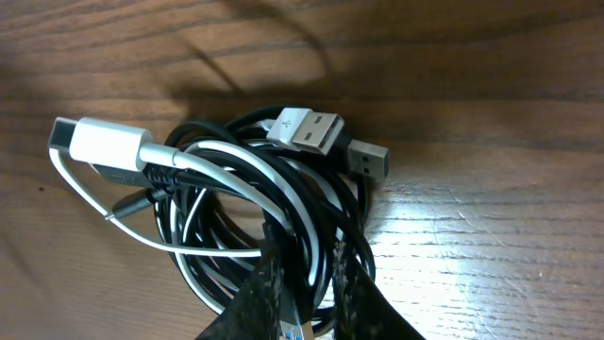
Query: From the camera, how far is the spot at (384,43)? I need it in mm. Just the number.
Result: 102
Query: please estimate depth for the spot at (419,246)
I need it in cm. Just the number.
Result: 11.8
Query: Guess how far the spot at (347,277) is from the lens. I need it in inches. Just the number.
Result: 2.8
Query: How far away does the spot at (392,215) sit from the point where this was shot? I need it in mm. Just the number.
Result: 118
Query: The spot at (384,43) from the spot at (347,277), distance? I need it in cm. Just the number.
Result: 7.6
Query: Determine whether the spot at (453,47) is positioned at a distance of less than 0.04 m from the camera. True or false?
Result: false
